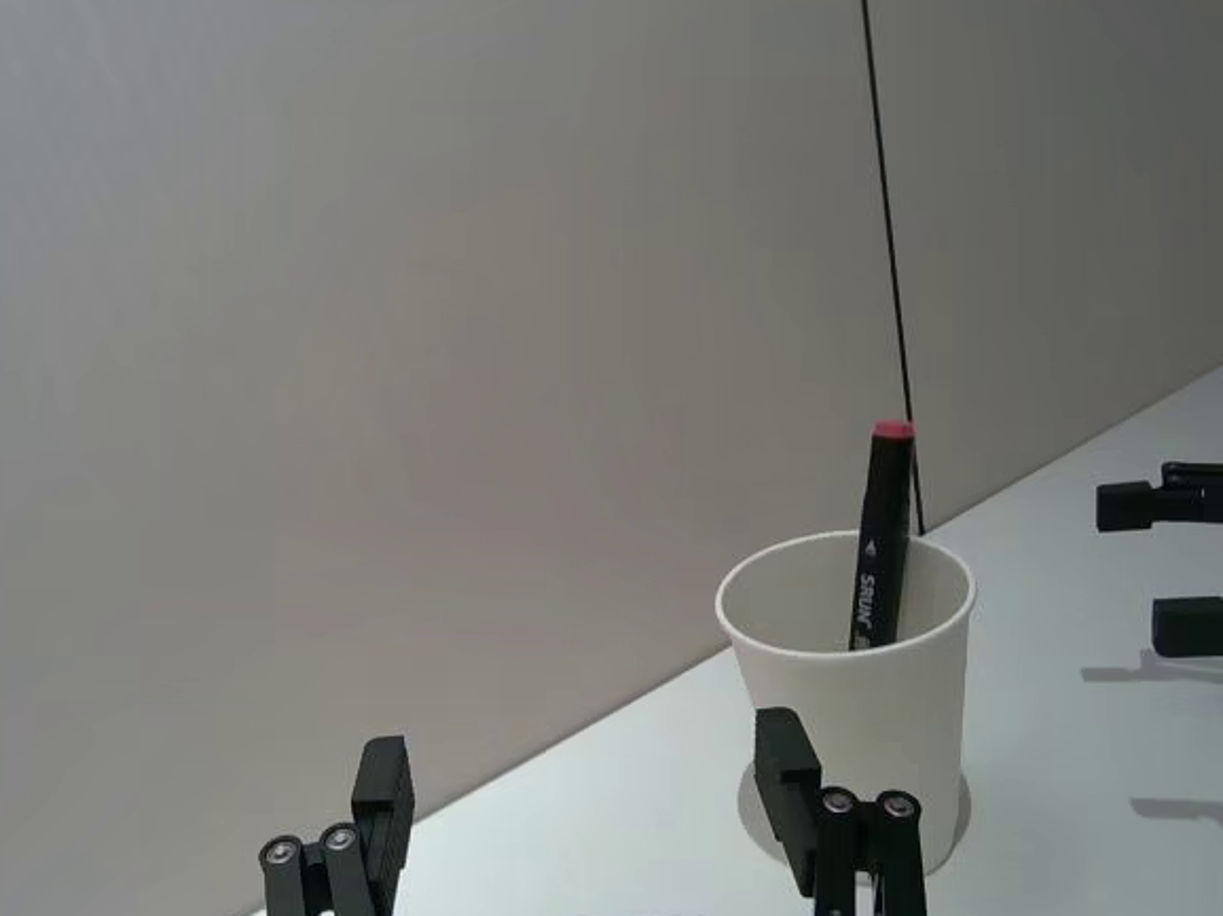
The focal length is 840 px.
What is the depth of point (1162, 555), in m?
0.462
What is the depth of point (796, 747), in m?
0.168
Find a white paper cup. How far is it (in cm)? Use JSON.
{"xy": [849, 688], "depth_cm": 26.9}
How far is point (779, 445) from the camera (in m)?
0.460
